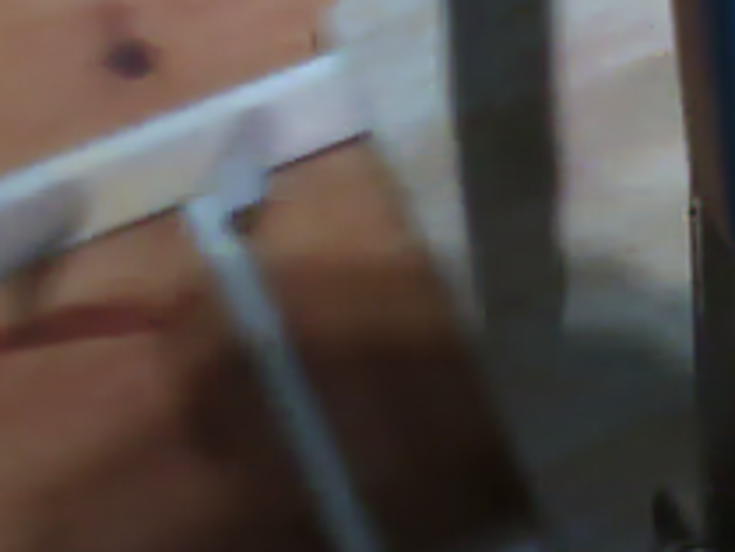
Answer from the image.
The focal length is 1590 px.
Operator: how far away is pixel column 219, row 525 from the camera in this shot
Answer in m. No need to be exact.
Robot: approx. 0.37 meters
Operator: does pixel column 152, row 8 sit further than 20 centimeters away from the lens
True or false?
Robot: true
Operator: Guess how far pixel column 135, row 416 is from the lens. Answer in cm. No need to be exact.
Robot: approx. 37 centimeters
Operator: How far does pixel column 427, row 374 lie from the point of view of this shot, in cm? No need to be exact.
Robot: approx. 36 centimeters
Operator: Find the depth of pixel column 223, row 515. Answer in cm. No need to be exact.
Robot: approx. 37 centimeters
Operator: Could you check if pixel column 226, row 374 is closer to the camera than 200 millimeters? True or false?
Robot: false
